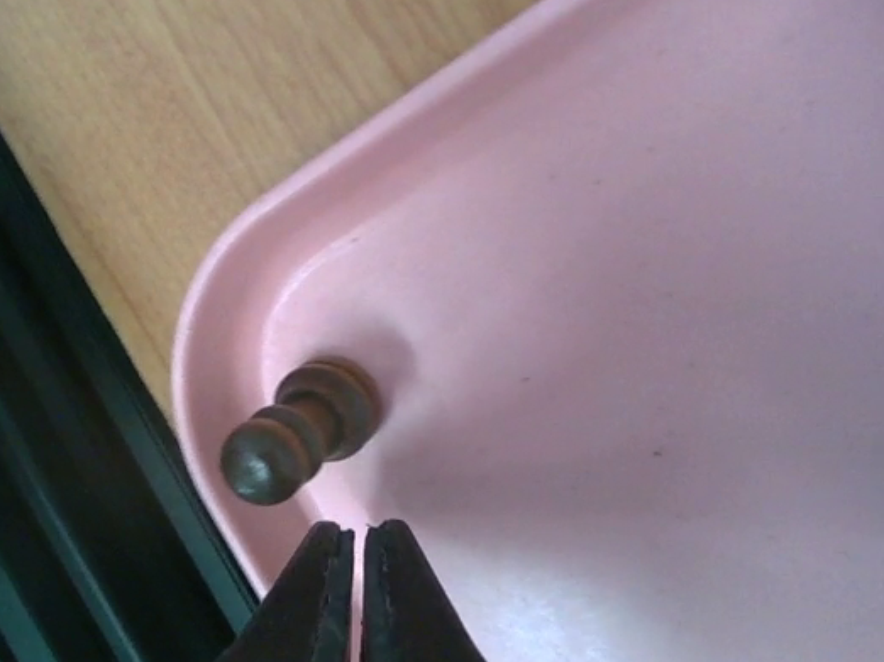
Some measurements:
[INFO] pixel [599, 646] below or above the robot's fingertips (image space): Below.
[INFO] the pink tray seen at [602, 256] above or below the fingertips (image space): Above.
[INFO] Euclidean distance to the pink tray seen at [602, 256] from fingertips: 0.05 metres.
